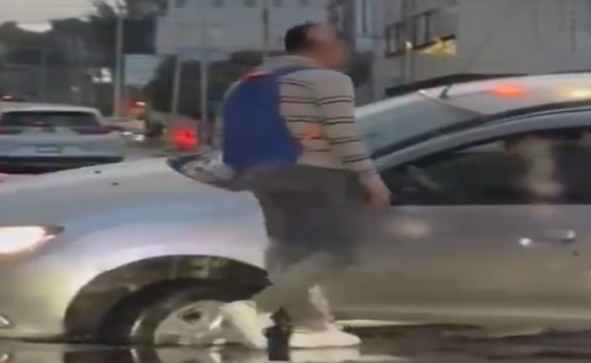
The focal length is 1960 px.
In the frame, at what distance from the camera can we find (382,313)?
8.79m

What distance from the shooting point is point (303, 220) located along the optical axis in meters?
8.46

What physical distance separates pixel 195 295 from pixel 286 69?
1116 mm

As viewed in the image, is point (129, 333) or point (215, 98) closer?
point (129, 333)

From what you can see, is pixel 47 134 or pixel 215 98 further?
pixel 215 98

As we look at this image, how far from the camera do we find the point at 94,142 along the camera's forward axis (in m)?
29.3

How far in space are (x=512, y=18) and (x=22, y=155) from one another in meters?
13.2

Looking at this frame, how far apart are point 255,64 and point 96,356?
1.95m

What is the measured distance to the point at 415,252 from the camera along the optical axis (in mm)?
8722

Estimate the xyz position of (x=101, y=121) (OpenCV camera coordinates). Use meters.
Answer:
(-2.93, -0.91, 29.83)

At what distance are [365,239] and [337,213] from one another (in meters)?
0.27

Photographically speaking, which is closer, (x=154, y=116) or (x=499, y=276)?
(x=499, y=276)

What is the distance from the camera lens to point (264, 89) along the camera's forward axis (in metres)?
8.52

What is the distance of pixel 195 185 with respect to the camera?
9034 mm

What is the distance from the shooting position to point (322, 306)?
866 centimetres

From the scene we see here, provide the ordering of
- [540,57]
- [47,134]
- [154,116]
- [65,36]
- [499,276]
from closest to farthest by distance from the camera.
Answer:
[499,276]
[47,134]
[540,57]
[154,116]
[65,36]

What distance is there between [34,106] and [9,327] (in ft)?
72.1

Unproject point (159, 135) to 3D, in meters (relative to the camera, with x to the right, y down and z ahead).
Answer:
(-2.62, -0.88, 38.07)

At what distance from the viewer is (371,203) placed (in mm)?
8363

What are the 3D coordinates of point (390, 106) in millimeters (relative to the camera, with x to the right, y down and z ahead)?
(477, -377, 9860)

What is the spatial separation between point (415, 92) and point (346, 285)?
171cm

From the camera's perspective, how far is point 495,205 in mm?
8796

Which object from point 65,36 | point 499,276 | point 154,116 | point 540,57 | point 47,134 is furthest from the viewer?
point 65,36
